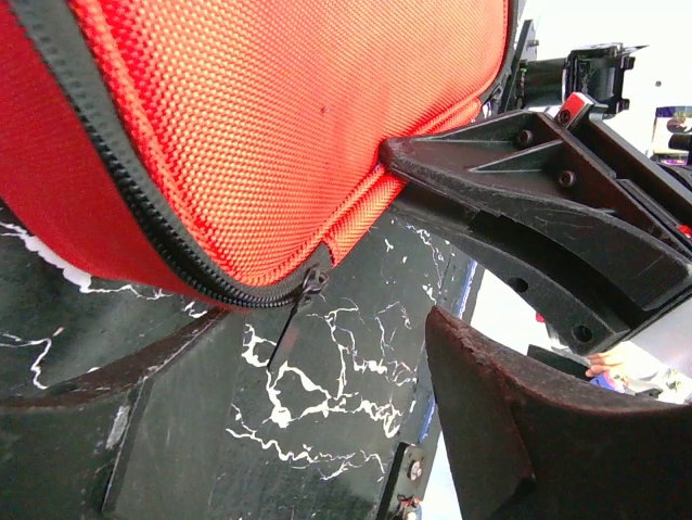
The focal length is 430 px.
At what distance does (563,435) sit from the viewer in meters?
0.064

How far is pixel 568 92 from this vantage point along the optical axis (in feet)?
1.817

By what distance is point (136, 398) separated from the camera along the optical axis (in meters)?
0.079

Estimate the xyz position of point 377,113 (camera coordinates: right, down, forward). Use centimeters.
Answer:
(1.2, -5.6, 16.3)

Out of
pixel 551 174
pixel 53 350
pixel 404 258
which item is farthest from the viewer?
pixel 404 258

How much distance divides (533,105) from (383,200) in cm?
53.6

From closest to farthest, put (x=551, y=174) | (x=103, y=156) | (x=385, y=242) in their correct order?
(x=103, y=156), (x=551, y=174), (x=385, y=242)

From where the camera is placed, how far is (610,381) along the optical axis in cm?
102.0

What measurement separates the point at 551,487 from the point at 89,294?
164 millimetres

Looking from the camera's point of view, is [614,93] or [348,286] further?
[614,93]

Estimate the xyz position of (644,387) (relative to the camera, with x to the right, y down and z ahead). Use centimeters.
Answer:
(70.4, 29.9, 100.1)

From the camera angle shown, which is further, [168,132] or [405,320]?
[405,320]

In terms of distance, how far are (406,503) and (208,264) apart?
456 millimetres

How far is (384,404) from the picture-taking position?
383 millimetres

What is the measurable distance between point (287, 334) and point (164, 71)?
198mm

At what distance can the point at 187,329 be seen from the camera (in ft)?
0.388

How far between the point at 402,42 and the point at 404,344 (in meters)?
0.290

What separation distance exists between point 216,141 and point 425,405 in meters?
0.441

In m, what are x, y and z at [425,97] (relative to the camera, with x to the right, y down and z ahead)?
(0.036, -0.074, 0.195)

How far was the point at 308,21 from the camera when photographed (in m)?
0.114

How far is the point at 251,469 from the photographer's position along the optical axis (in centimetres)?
24.8

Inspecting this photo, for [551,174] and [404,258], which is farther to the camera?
[404,258]

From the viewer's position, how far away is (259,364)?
244mm
